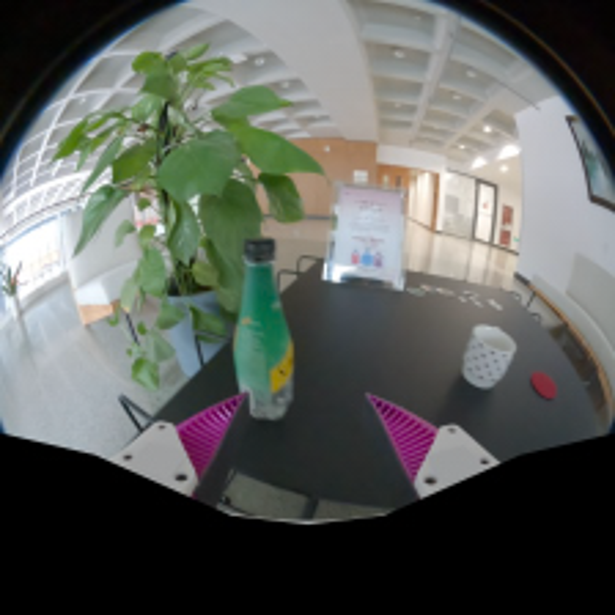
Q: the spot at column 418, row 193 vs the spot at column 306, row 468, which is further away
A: the spot at column 418, row 193
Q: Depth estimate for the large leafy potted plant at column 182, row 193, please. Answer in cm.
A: 35.5 centimetres
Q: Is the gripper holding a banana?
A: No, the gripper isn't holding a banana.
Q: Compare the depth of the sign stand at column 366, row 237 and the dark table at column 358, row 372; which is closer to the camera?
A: the dark table
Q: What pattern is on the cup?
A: The cup is white with small dark spots.
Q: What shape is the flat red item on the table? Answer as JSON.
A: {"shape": "round"}
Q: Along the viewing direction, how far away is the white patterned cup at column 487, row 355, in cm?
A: 28.7 centimetres
